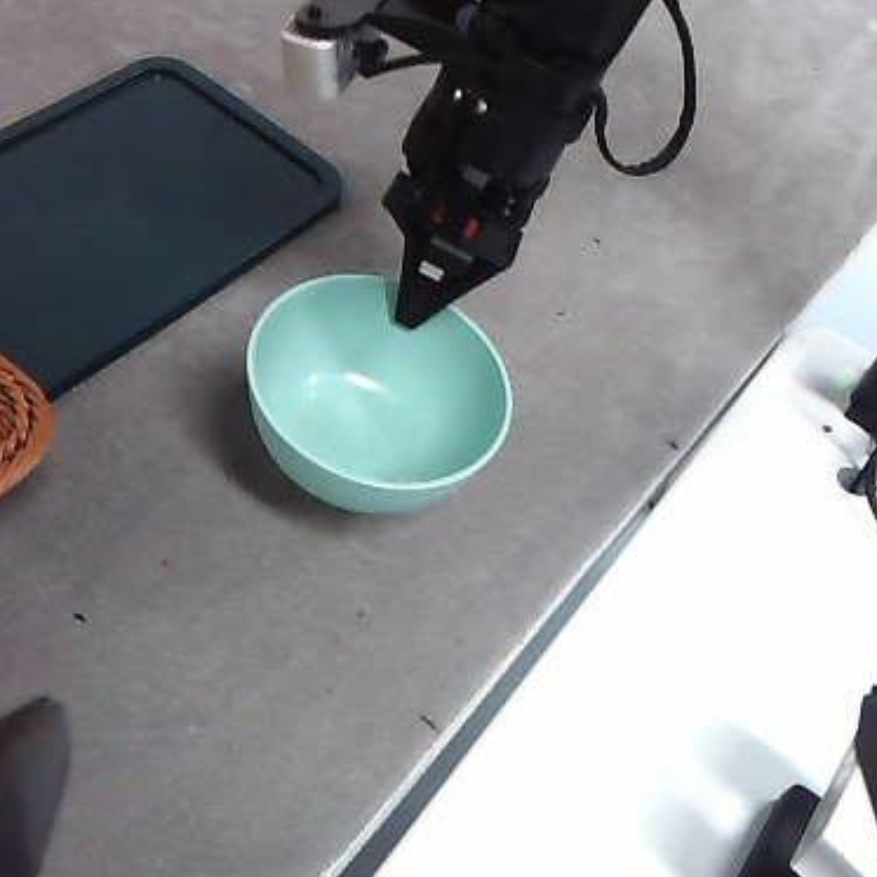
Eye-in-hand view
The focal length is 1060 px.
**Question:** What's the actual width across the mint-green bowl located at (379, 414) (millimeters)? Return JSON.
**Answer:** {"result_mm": 125}

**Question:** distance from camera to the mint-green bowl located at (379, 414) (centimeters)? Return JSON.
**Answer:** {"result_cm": 54.8}

